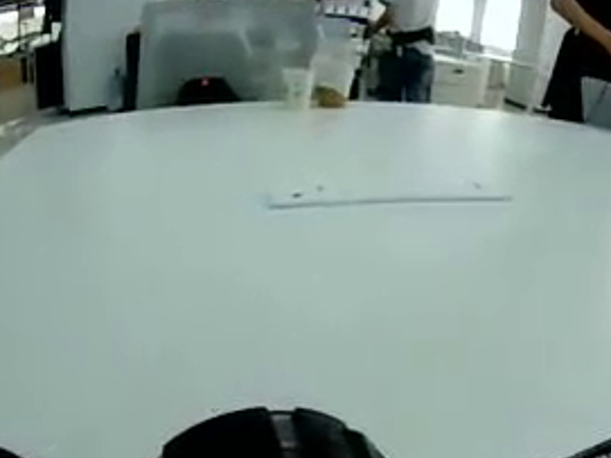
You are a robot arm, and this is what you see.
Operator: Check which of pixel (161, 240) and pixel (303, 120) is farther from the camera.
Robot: Pixel (303, 120).
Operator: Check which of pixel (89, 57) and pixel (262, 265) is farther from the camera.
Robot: Pixel (89, 57).
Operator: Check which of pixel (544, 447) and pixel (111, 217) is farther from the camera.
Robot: Pixel (111, 217).
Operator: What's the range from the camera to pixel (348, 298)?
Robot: 35.1 cm, roughly.
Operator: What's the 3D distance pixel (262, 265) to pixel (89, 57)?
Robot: roughly 521.9 cm
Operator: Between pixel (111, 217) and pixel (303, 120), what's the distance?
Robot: Close to 49.6 cm.
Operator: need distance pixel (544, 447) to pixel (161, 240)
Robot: Close to 36.2 cm.
